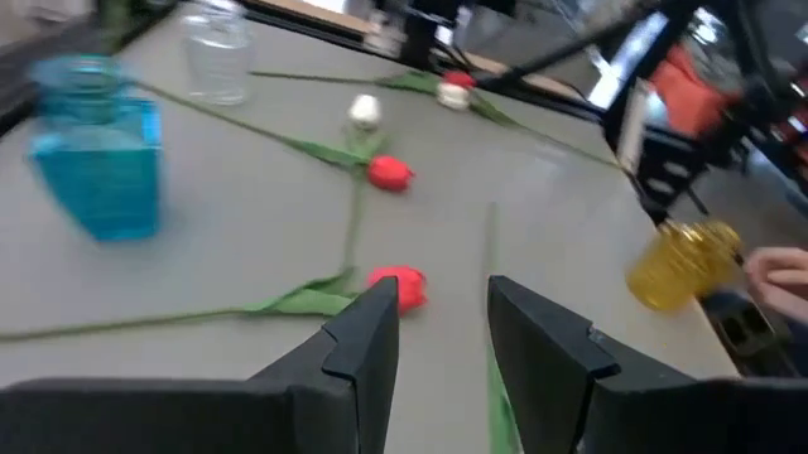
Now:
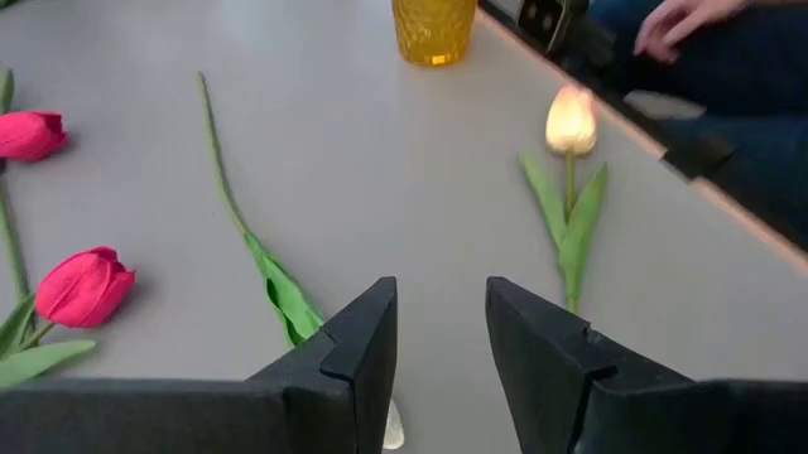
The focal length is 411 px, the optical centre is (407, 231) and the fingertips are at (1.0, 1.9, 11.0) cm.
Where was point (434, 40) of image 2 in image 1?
[659, 290]
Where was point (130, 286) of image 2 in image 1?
[419, 305]
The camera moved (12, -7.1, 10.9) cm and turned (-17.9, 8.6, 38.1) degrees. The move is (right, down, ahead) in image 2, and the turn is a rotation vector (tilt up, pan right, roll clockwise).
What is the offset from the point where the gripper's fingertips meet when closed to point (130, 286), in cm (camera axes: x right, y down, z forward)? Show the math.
In image 1: (419, 305)
Lens distortion: small
With the camera's turn undone = (419, 305) rotated by (17.9, -8.6, -38.1) degrees = (363, 181)
Shift in x = 363 - 130 = 233 px
Pixels from centre = 363 - 407 = -44 px
Depth = (focal length * move right - pixels from centre * move ahead) / shift = (411 * 12 - (-44) * 10.9) / 233 = (4932 - (-479.6)) / 233 = 5411.6 / 233 = 23.2 cm
Right of the camera ~ -15.8 cm
Down from the camera ~ 3.2 cm
From the fingertips = (right, down, depth) - fingertips = (-15.8, 3.2, 23.2) - (1.0, 1.9, 11.0) = (-16.8, 1.3, 12.2) cm
Would closing now pinch that exact spot? no
